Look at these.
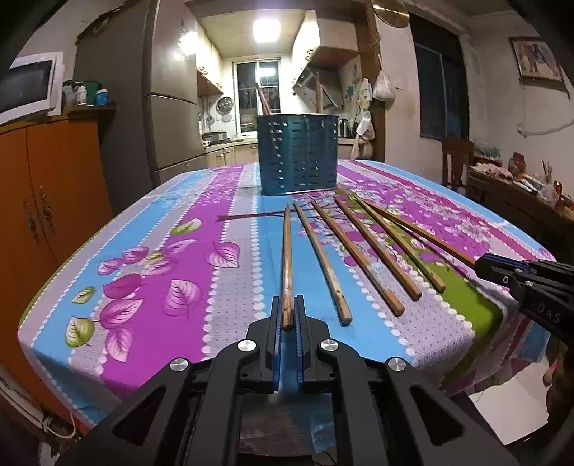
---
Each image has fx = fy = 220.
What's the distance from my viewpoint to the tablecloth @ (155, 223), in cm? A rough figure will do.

31 centimetres.

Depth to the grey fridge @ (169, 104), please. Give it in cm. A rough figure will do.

79 centimetres.

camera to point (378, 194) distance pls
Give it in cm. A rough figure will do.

38 centimetres.

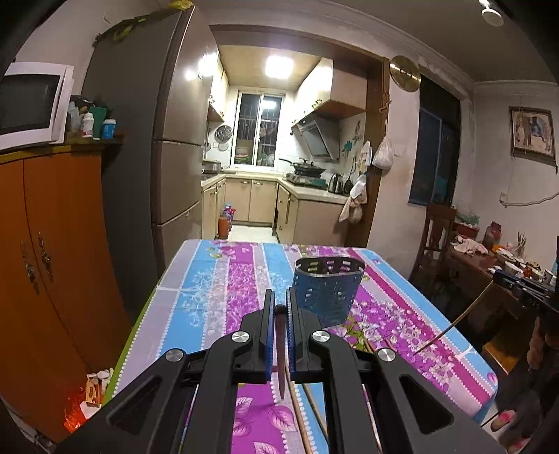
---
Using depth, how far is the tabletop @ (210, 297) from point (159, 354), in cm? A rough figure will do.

20 centimetres.

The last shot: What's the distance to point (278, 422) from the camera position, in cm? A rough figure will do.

22 centimetres.

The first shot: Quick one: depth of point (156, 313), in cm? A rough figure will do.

14 centimetres.

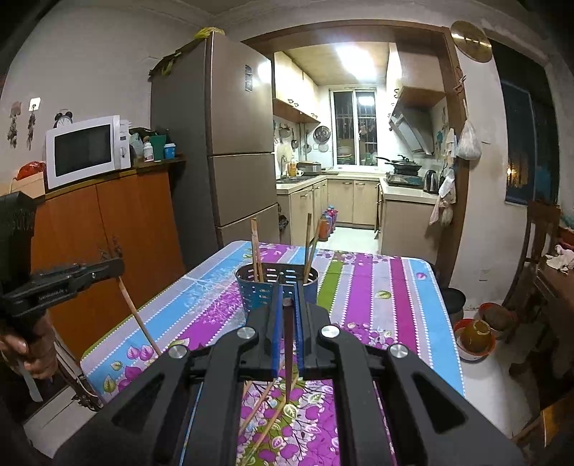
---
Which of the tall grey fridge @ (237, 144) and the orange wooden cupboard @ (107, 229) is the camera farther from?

The tall grey fridge.

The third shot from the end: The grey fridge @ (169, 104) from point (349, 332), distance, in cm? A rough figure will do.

115 centimetres.

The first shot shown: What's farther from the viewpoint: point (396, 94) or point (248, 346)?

Point (396, 94).

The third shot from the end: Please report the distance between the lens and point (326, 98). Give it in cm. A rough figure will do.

213 centimetres.

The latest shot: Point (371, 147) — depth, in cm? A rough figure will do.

329 centimetres.

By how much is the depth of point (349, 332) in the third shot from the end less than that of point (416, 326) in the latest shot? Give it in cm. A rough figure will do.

28 centimetres.

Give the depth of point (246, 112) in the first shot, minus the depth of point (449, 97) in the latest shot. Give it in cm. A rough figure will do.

218 centimetres.

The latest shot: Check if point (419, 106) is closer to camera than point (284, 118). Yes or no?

Yes.

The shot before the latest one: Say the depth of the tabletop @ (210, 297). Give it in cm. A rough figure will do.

48 centimetres.

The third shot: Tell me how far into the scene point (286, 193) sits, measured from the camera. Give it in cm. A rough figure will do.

191 centimetres.

